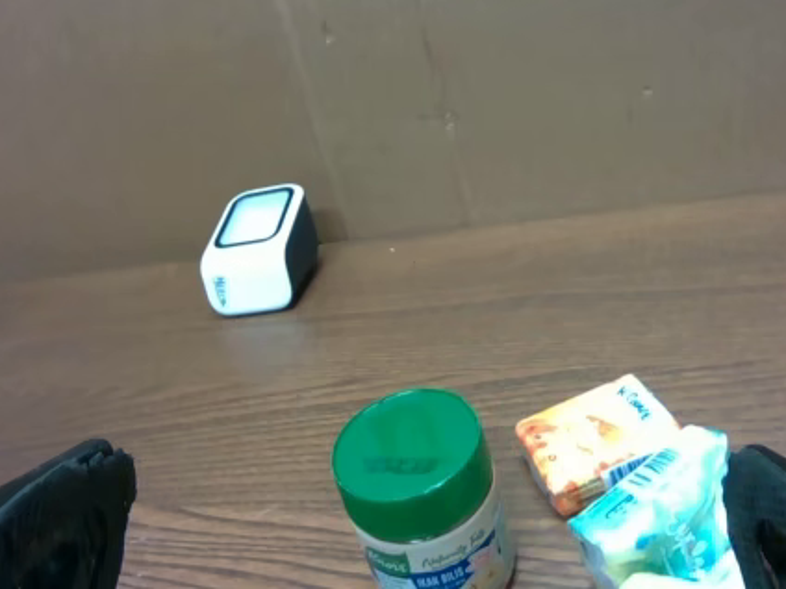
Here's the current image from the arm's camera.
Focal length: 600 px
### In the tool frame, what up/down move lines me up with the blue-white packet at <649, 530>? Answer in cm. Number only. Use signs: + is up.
-12.5

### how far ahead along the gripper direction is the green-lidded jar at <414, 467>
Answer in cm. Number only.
11.0

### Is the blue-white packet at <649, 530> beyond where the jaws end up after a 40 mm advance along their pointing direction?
yes

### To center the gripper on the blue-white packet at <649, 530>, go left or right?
right

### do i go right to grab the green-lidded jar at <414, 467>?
no

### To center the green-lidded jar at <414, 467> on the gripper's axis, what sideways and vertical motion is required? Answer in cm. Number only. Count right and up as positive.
[-1.1, -10.6]

